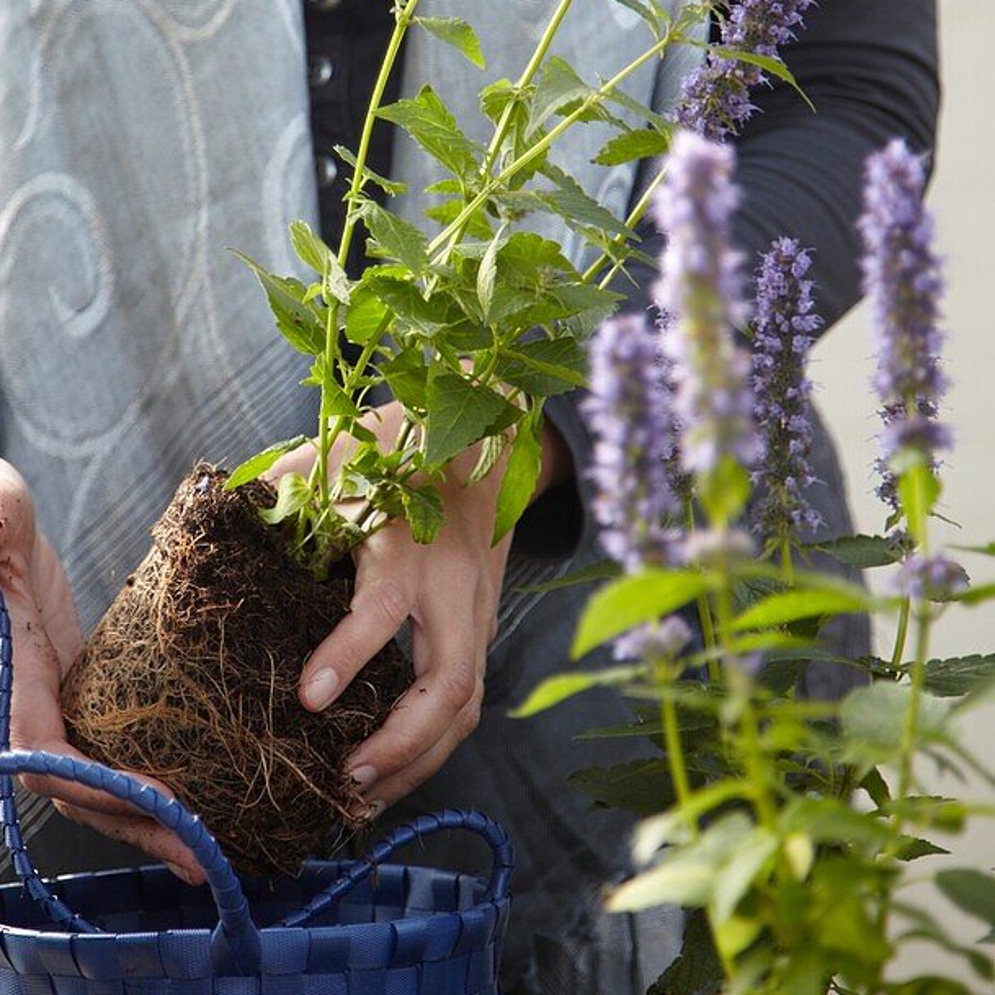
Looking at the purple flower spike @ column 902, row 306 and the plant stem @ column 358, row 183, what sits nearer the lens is the purple flower spike.
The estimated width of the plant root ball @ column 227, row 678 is 113 mm.
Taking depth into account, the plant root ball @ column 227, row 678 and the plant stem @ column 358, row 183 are 177 mm apart.
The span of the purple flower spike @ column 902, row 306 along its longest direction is 91 mm.
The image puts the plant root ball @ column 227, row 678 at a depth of 885 mm.
